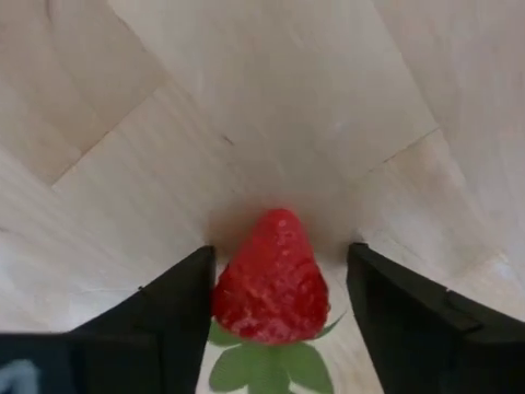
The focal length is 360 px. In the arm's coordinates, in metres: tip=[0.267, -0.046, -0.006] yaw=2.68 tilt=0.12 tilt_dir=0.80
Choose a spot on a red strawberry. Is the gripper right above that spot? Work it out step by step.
Red strawberry: at (271, 291)
Spot straight below the gripper: (279, 259)
Offset right in the image: about -0.004 m
Offset up in the image: about 0.003 m
Image right, in the arm's axes = (cos(yaw), sin(yaw)) = (cos(2.68), sin(2.68)) = (-0.895, 0.445)
Image up, in the arm's axes = (-sin(yaw), cos(yaw)) = (-0.445, -0.895)
Move = offset right * image right + offset up * image up = -0.004 * (-0.895, 0.445) + 0.003 * (-0.445, -0.895) = (0.002, -0.004) m
New position = tip + move = (0.267, -0.046) + (0.002, -0.004) = (0.269, -0.050) m
Length of the move = sqrt(0.002^2 + (-0.004)^2) = 0.004 m
Lined up (within 0.02 m)? 0.004 < 0.02, so yes
